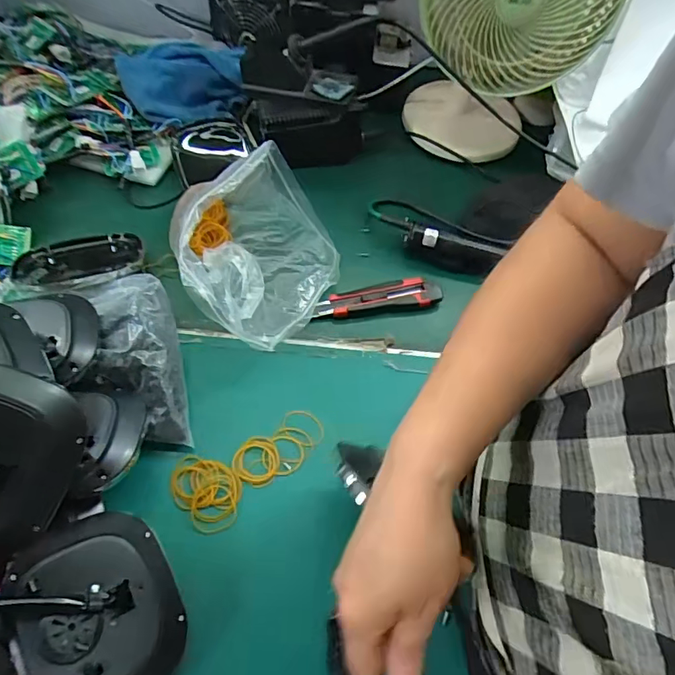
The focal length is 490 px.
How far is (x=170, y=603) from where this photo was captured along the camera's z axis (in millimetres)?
413

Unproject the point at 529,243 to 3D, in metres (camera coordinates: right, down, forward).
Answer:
(0.127, -0.062, 0.326)

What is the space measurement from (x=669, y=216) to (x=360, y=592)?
0.821 ft

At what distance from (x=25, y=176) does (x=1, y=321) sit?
292 millimetres

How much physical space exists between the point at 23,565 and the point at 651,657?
407mm

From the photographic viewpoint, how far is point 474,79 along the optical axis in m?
0.66

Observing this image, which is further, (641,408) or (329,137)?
(329,137)

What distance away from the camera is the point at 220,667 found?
0.44 m

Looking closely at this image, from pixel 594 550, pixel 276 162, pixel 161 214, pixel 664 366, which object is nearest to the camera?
pixel 664 366

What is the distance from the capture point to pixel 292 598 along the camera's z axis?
1.541 feet

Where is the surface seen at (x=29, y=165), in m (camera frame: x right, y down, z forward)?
(-0.391, -0.218, 0.627)

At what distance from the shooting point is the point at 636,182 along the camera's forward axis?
241 millimetres

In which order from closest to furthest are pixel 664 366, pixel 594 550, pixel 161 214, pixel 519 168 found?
1. pixel 664 366
2. pixel 594 550
3. pixel 161 214
4. pixel 519 168

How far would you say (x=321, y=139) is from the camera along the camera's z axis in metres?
0.71

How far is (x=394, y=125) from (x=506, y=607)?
0.72 meters

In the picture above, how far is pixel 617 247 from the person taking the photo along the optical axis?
0.30m

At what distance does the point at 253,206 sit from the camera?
25.57 inches

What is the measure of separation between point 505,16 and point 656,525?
59.2cm

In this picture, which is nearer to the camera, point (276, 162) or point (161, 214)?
point (276, 162)

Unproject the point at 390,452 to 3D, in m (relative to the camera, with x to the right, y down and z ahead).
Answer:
(0.032, 0.070, 0.300)

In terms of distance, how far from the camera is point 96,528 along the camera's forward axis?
0.40m

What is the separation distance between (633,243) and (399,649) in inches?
10.71

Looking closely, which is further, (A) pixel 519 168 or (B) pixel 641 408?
(A) pixel 519 168
